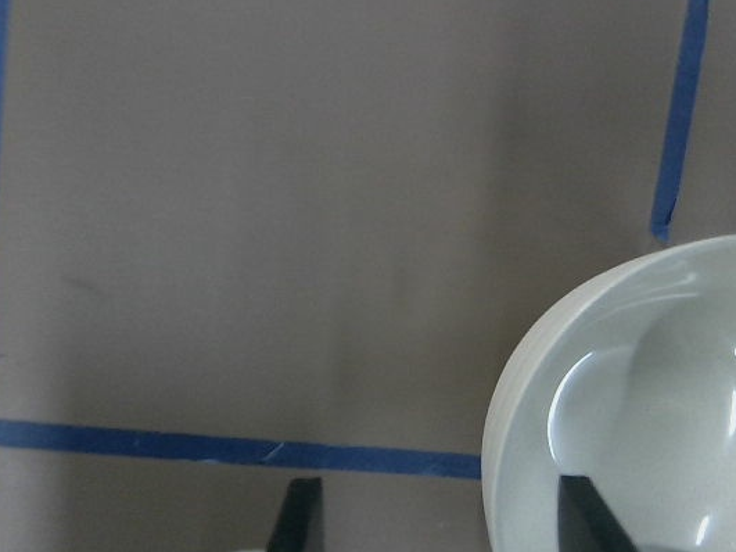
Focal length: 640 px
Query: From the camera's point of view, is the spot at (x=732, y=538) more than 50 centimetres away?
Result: No
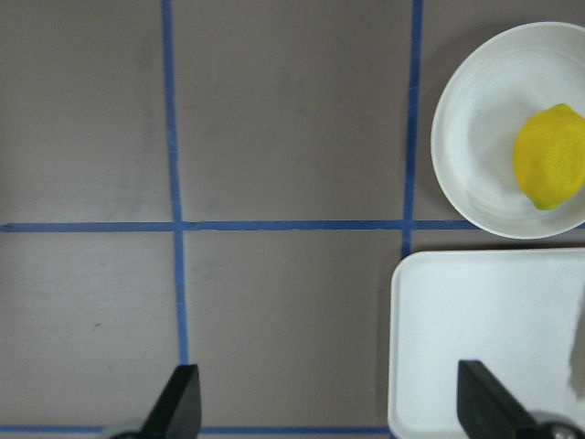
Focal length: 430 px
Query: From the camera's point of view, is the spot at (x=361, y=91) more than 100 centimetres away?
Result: No
